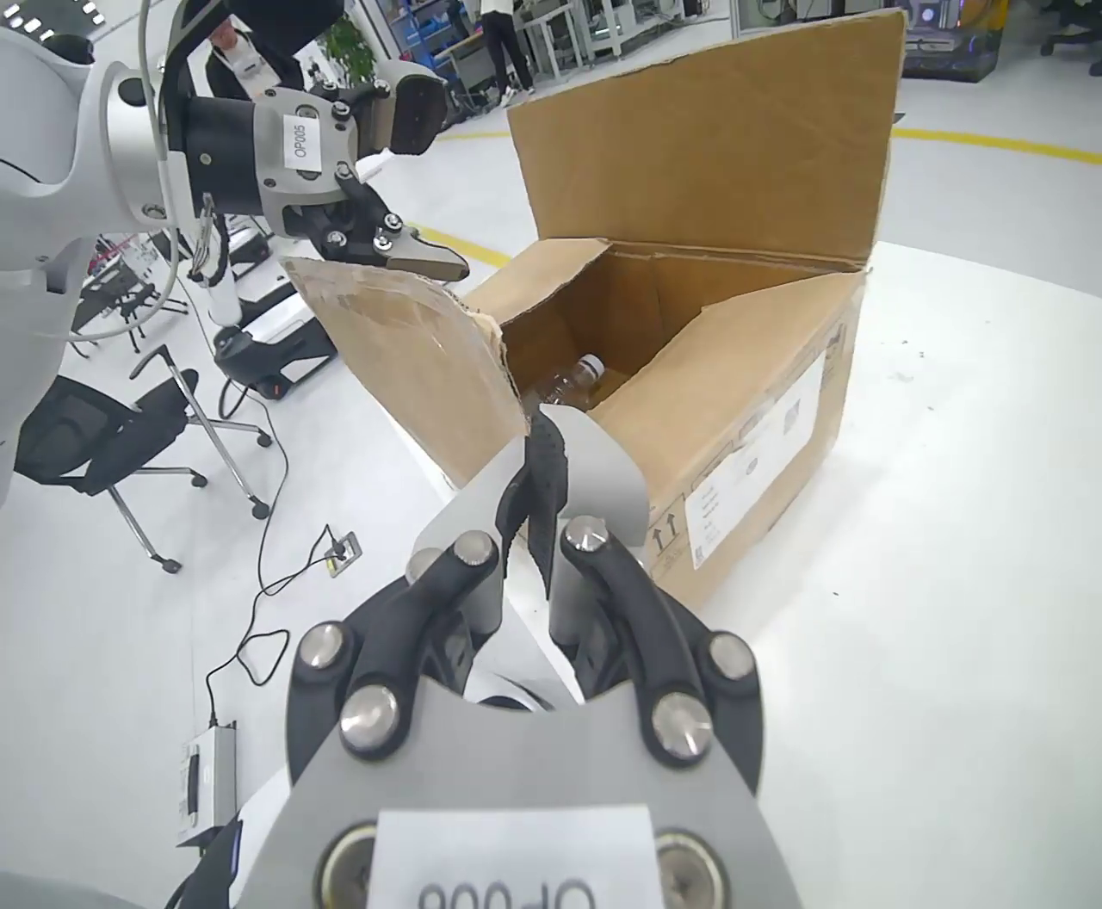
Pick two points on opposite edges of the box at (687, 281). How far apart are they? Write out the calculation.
Actual span ≈ 34.6 cm
Edges: (560, 93), (814, 469)
Span in pixels = √((814 − 560)² + (469 − 93)²) = 454 px
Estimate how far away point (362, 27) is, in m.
4.42
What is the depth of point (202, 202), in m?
0.20
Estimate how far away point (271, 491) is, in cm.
165.9
